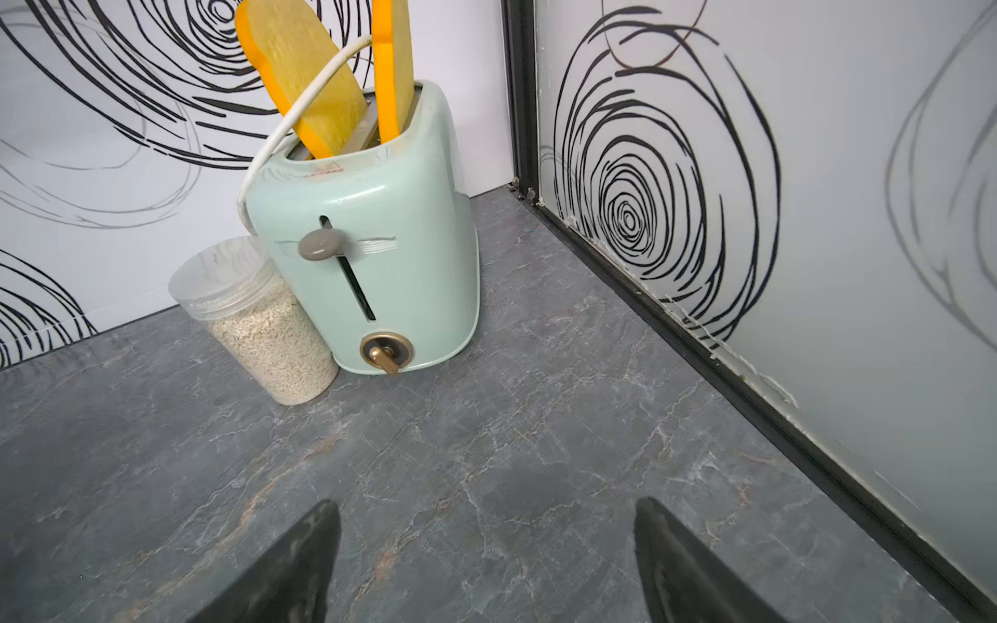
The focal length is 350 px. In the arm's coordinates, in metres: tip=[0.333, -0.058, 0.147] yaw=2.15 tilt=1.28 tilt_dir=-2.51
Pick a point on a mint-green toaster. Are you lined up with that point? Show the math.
Mint-green toaster: at (367, 254)
Where the gripper would land if it went straight down: (535, 606)
Error right in the picture: about -0.078 m
Error up in the picture: about 0.140 m
Picture right, in the arm's axes = (cos(yaw), sin(yaw)) = (cos(2.15), sin(2.15)) = (-0.547, 0.837)
Picture up, in the arm's axes = (-sin(yaw), cos(yaw)) = (-0.837, -0.547)
Move = error right * picture right + error up * picture up = -0.078 * (-0.547, 0.837) + 0.140 * (-0.837, -0.547) = (-0.075, -0.142) m
Target = tip + move = (0.333, -0.058) + (-0.075, -0.142) = (0.258, -0.200) m
Distance to move = sqrt((-0.075)^2 + (-0.142)^2) = 0.161 m
Lined up (within 0.02 m)? 0.161 >= 0.02, so no
